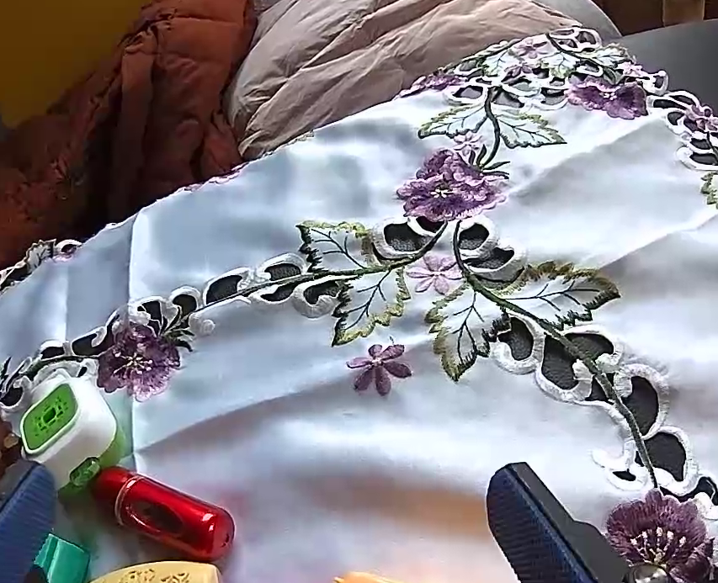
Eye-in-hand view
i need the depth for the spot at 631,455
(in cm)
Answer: It's roughly 17.7 cm from the lens.
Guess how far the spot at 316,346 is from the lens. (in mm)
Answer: I'd say 253 mm.
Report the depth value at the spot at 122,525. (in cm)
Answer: 20.6 cm from the camera.
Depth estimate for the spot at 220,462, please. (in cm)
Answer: Its depth is about 22.2 cm.
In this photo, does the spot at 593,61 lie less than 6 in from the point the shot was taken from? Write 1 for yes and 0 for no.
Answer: 0
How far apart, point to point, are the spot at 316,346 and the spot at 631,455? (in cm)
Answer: 15.5 cm
